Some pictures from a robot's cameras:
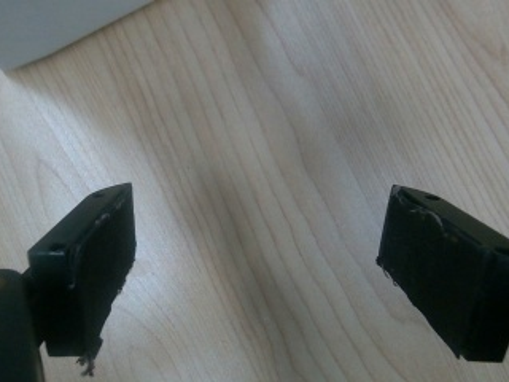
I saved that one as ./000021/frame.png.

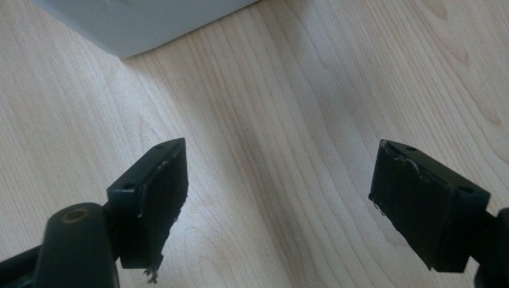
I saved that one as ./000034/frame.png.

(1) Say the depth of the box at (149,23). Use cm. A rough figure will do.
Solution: About 14 cm.
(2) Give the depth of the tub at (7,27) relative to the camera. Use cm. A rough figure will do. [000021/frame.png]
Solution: About 12 cm from the camera.
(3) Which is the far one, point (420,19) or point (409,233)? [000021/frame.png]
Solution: Point (420,19).
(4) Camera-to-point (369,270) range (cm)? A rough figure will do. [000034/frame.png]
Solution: I'd estimate 17 cm.
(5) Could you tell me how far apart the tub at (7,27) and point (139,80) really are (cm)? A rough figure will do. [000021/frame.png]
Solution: Close to 5 cm.
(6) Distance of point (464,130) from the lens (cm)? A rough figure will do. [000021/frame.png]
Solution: Roughly 18 cm from the viewpoint.
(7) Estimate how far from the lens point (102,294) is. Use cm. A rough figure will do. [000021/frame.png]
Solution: Its depth is about 7 cm.
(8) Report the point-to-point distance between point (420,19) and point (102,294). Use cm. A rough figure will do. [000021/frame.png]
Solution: 19 cm
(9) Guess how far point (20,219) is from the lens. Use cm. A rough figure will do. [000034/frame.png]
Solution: 16 cm.
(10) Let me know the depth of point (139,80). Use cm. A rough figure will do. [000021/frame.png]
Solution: Close to 16 cm.
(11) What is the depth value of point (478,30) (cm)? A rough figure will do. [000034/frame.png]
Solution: It's roughly 18 cm from the lens.
